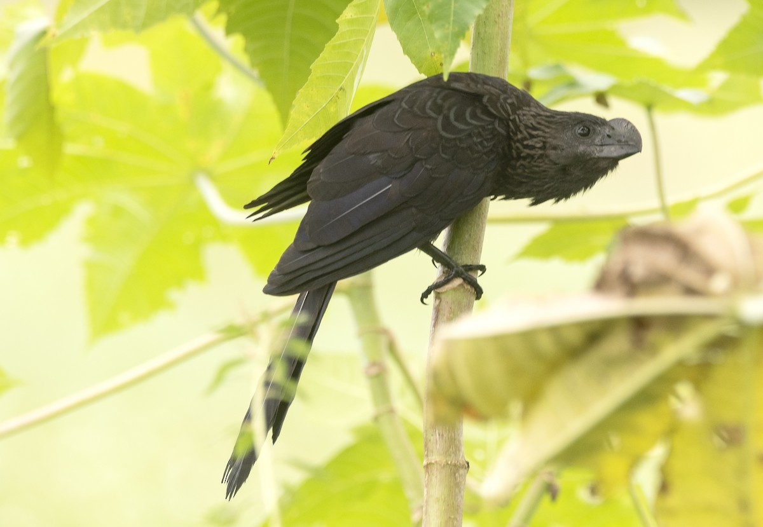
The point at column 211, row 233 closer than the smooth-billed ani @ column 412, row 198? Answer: No.
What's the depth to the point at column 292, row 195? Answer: It's roughly 78.6 centimeters from the lens.
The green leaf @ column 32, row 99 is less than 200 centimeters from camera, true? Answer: Yes.
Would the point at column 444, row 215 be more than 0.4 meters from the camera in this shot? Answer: Yes.
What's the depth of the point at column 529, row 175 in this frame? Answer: Estimated at 82.5 centimeters.
